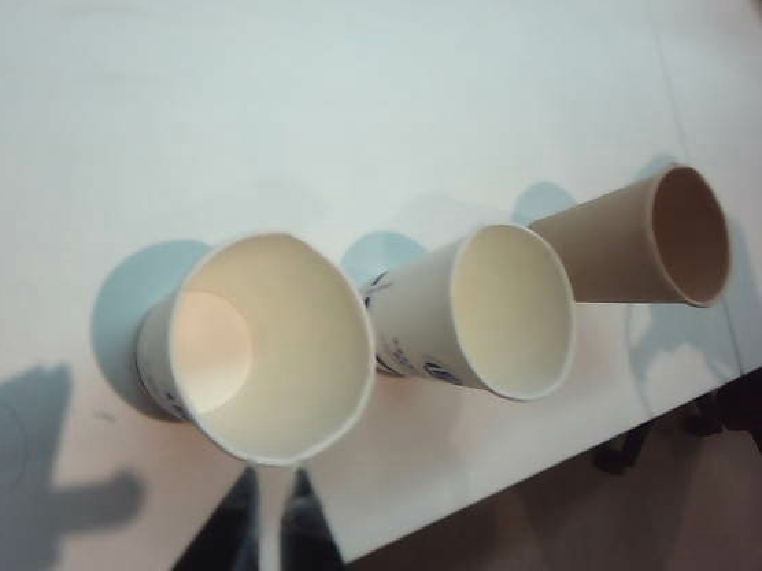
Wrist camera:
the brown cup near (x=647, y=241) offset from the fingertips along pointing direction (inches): 8.0
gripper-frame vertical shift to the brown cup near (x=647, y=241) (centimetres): 6.6 down
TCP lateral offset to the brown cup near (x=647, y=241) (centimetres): 15.8 right
